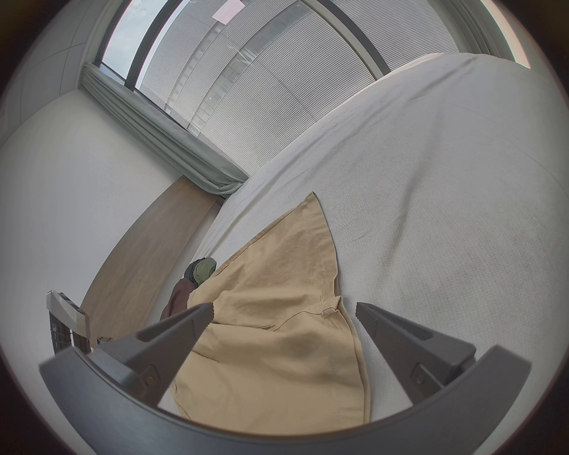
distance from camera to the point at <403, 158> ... 7.2 in
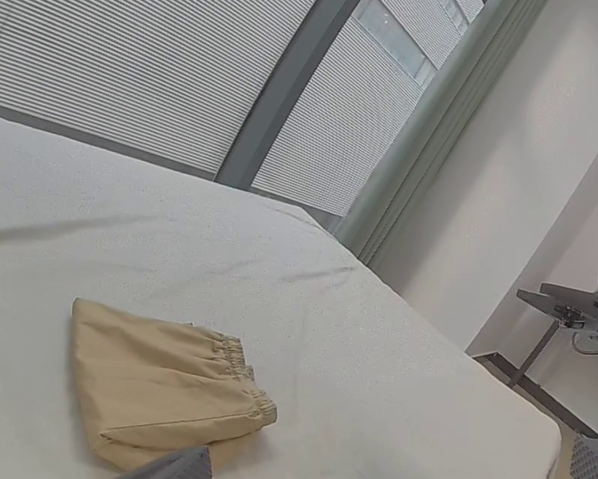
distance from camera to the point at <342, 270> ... 53.4 in
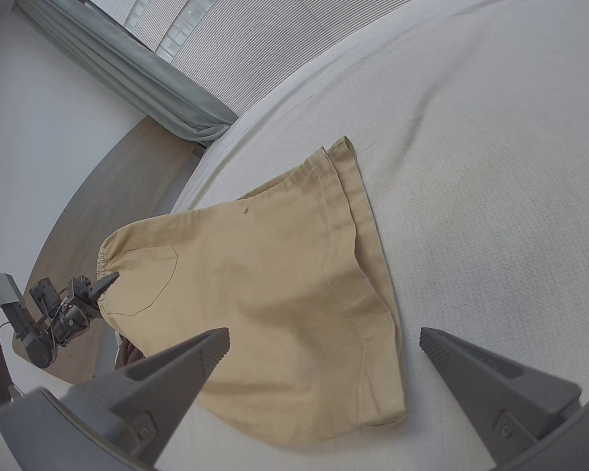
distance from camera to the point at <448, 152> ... 4.7 in
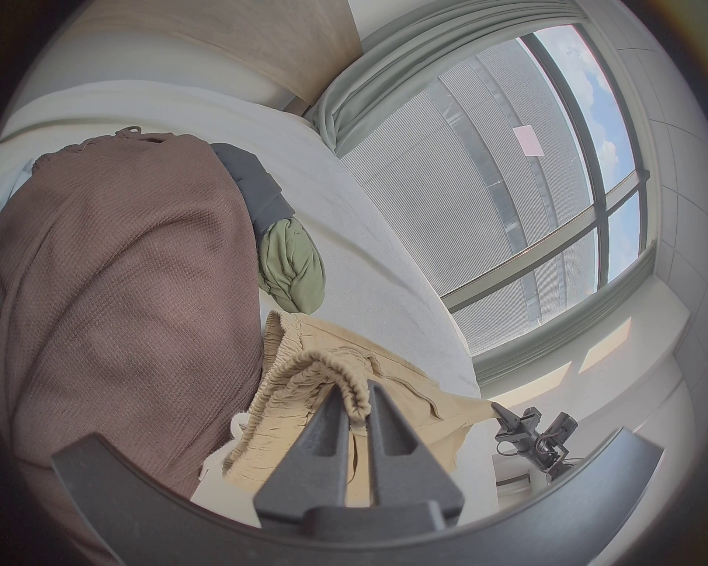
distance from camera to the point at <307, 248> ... 9.4 in
